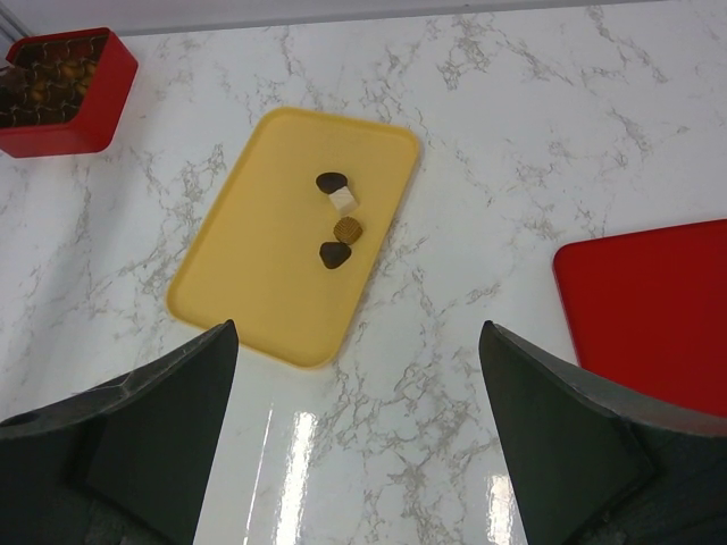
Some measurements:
Which direction in the picture, right or left, would the flat red lid travel if it were pushed directly away from the gripper?
[1] right
[2] left
-> [1]
If a plan requires the flat red lid to be left of the gripper in the camera view, is that requirement met?
[1] no
[2] yes
-> [1]
If one arm comes in from the left edge of the photo and another from the right, which arm is nearer to the yellow tray at <250, 285>, right or left?
[1] right
[2] left
-> [2]
In a vertically flipped version of this photo, is the yellow tray at <250, 285> on the left or right?
[1] left
[2] right
-> [1]
